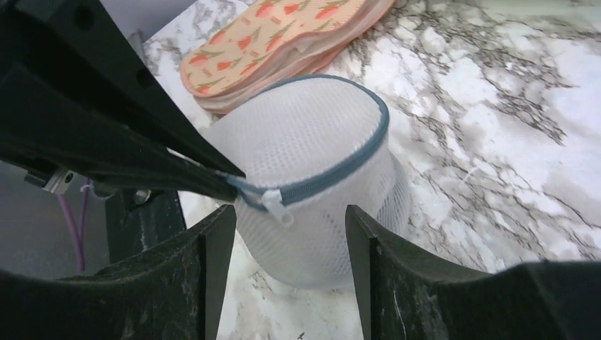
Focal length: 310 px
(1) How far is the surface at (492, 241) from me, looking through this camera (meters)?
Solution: 0.253 m
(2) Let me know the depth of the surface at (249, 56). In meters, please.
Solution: 0.419 m
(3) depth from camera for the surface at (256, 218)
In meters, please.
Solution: 0.190 m
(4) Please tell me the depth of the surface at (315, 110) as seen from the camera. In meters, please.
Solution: 0.218 m
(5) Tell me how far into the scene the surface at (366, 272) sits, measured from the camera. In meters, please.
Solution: 0.104 m
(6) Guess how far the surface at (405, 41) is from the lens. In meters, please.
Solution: 0.356 m
